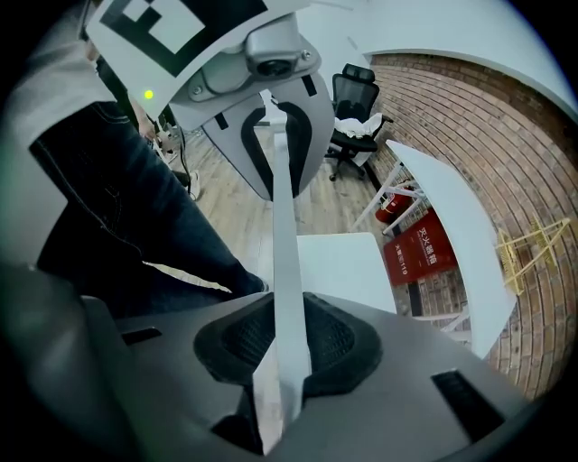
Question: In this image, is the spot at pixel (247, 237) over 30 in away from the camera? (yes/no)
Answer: Yes.

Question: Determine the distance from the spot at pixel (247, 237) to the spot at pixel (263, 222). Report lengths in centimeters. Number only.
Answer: 17.3

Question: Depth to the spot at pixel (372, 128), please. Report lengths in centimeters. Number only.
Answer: 105.2

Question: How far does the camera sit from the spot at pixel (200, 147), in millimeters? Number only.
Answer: 1712

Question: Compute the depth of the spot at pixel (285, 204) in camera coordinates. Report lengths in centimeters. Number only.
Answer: 11.8

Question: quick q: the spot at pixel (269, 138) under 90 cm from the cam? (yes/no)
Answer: No.

